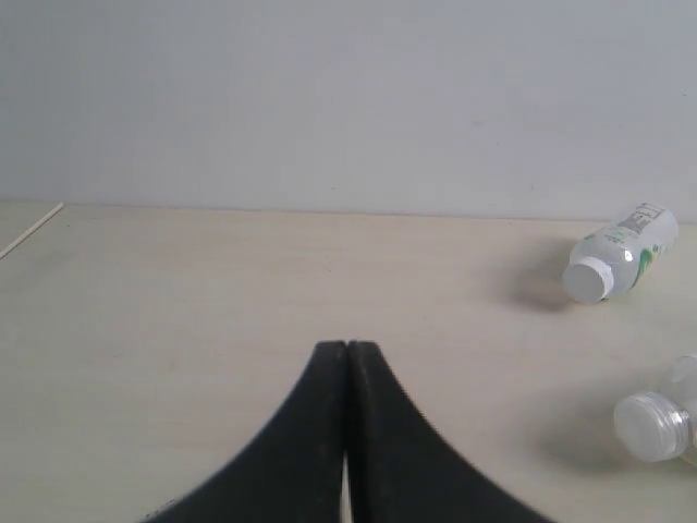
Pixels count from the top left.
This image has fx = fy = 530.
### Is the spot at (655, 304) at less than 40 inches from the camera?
yes

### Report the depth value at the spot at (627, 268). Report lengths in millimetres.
about 501 millimetres

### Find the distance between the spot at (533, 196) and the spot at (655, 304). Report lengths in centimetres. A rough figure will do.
about 21 centimetres

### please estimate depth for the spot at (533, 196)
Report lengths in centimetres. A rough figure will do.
about 69 centimetres

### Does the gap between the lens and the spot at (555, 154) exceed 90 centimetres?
no

